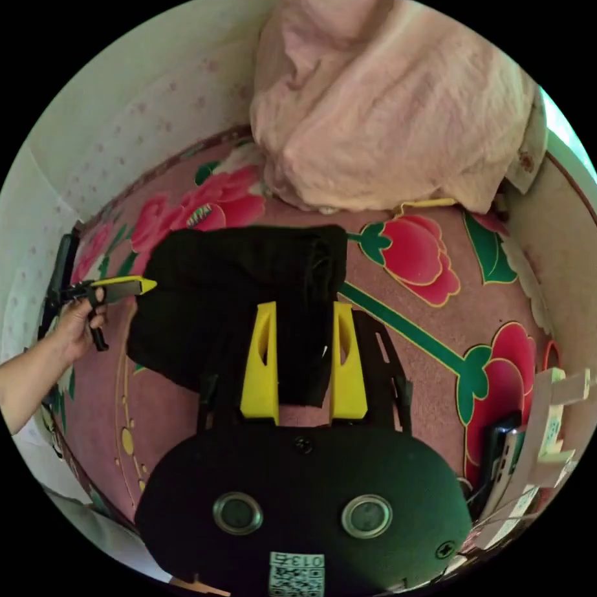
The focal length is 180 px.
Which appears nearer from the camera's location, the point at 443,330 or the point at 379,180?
the point at 443,330

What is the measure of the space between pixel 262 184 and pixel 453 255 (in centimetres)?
53.3

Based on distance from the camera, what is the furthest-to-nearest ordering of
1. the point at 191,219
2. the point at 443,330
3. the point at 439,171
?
the point at 191,219 > the point at 439,171 > the point at 443,330

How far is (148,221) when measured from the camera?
22.99 inches

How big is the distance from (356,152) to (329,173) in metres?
0.073

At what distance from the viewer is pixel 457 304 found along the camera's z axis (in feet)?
0.789

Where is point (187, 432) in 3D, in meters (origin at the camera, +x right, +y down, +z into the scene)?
(-0.193, 0.226, 0.224)

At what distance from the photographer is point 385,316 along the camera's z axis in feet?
0.844

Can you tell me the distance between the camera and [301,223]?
375 millimetres

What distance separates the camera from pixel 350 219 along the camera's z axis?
0.357 m

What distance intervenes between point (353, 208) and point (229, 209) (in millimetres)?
332

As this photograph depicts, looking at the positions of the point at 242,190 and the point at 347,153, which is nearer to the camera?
the point at 347,153

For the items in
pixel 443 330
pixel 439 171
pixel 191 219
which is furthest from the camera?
pixel 191 219

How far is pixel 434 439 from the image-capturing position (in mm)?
162

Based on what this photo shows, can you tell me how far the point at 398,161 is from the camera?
285mm

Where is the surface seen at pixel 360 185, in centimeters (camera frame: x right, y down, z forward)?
(13.6, -25.1, 34.5)

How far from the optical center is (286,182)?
0.343 meters

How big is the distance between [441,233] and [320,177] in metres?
0.289

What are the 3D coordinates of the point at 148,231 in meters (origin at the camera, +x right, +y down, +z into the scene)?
(-0.583, -0.265, 0.539)

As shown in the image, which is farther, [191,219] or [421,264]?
[191,219]

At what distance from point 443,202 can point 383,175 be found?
0.162 m

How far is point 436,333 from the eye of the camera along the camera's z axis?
9.03 inches

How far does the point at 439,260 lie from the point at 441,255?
0.015 metres
